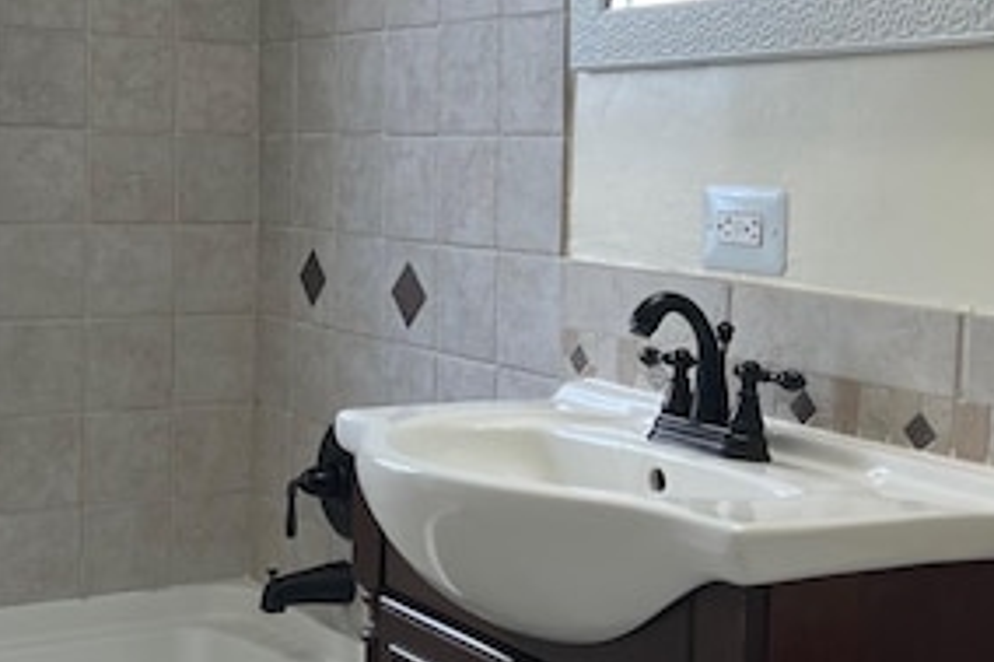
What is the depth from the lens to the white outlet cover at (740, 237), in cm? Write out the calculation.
Edge pixels: (745, 185), (745, 276)
Actual size parallel to the image plane: about 10.8 cm
Apparent size = 276 - 185 = 91 px
Focal length: about 1610 px
Distance = focal length * actual size / apparent size = 1610 * 10.8 / 91 = 191.1 cm
